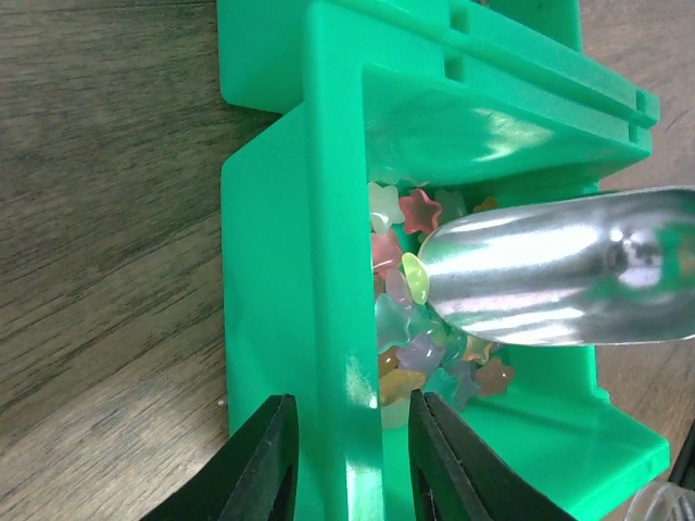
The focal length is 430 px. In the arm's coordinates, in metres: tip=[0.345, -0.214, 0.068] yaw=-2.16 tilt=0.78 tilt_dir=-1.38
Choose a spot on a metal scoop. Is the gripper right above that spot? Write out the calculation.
Metal scoop: at (597, 268)
Where the gripper would land: (354, 419)
Gap right in the image: about 0.096 m
Gap up in the image: about 0.036 m
Image right, in the arm's axes = (cos(yaw), sin(yaw)) = (cos(-2.16), sin(-2.16)) = (-0.556, -0.831)
Image up, in the arm's axes = (-sin(yaw), cos(yaw)) = (0.831, -0.556)
Move = gap right * image right + gap up * image up = 0.096 * (-0.556, -0.831) + 0.036 * (0.831, -0.556) = (-0.023, -0.100) m
Target = tip + move = (0.345, -0.214) + (-0.023, -0.100) = (0.322, -0.314) m
Distance to move = sqrt((-0.023)^2 + (-0.100)^2) = 0.103 m
Lined up (within 0.02 m)? 0.103 >= 0.02, so no
